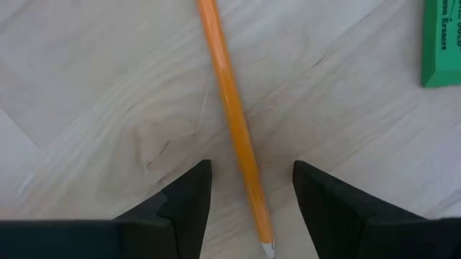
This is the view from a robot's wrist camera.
To pass between the pencil at (x=248, y=165) and the green eraser at (x=441, y=67) without going around either, which side of the pencil at (x=248, y=165) should the fingers skim past, right or left?
Answer:
Right
From the camera's view, which way should the green eraser at (x=441, y=67) be slid if it is meant to get closer to the pencil at (x=248, y=165) sideways: left or right?
Answer:
Left
If y increases upward from the bottom of the image, is the y of the pencil at (x=248, y=165) minus the y of the green eraser at (x=441, y=67) negative or positive?
Answer:
Negative
